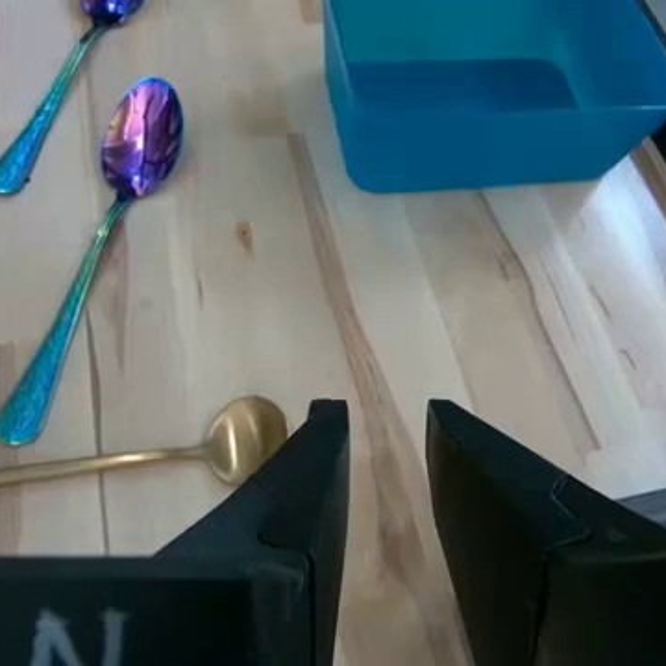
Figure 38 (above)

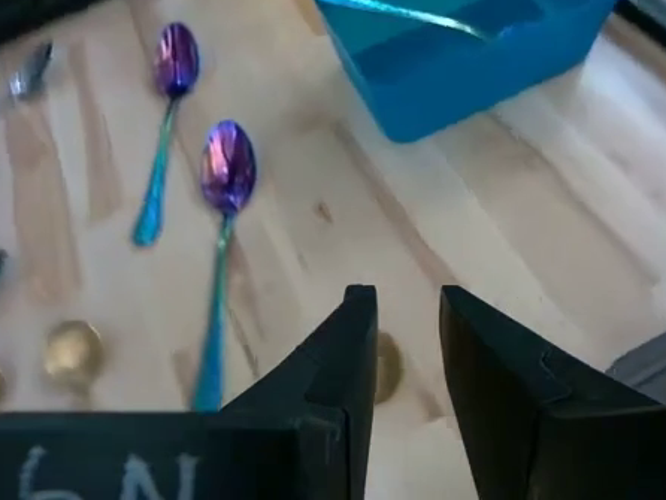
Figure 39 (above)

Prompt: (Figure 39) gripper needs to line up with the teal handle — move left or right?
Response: left

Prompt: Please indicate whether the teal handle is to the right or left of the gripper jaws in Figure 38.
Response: left

